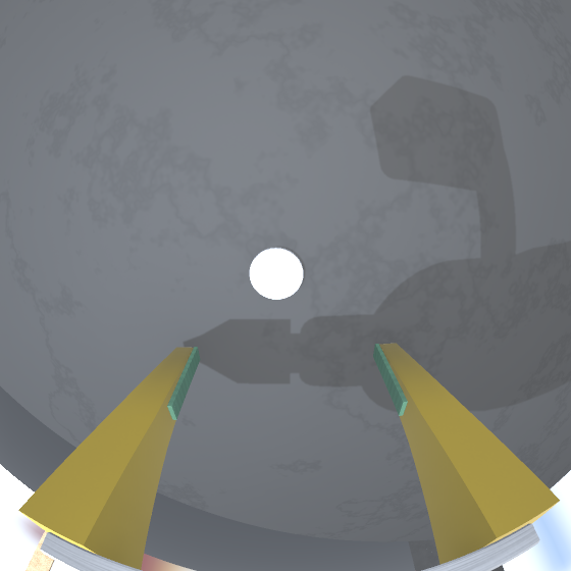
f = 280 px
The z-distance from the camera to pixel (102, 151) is 8.4 cm.
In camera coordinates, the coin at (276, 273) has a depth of 9.8 cm.
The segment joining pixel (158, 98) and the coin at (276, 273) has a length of 7.9 cm.
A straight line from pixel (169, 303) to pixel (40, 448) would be 254.6 cm long.
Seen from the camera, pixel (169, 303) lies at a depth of 10.5 cm.
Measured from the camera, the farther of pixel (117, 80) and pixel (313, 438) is pixel (313, 438).
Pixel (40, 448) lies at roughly 130.7 cm from the camera.
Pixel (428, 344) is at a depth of 11.0 cm.
